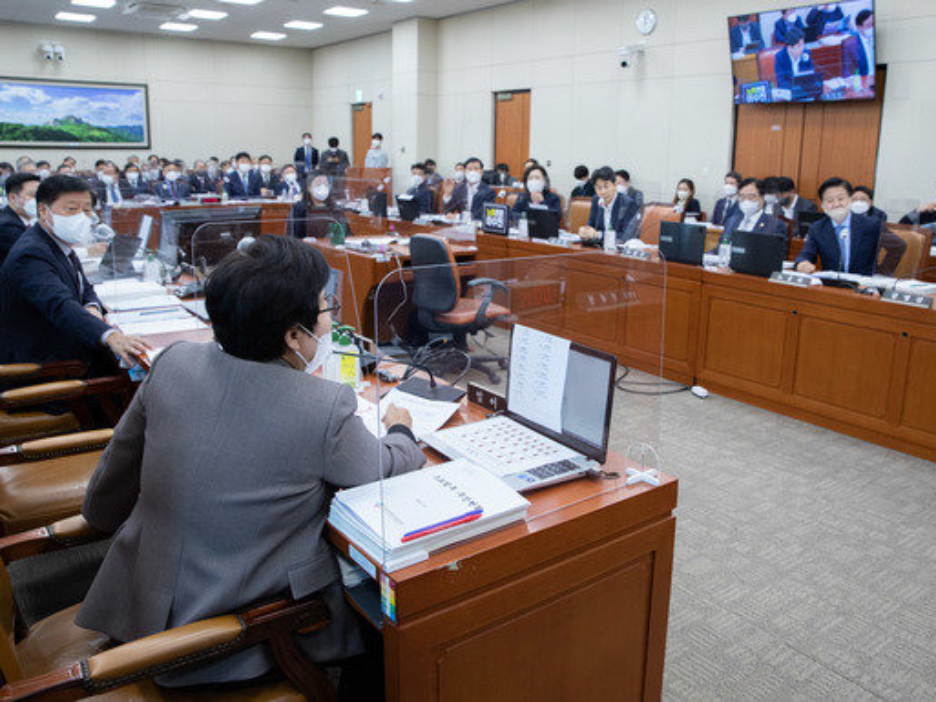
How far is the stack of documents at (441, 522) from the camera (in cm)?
138.9
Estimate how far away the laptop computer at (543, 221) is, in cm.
586.3
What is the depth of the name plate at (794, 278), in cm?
430.5
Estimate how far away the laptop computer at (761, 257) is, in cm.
446.9
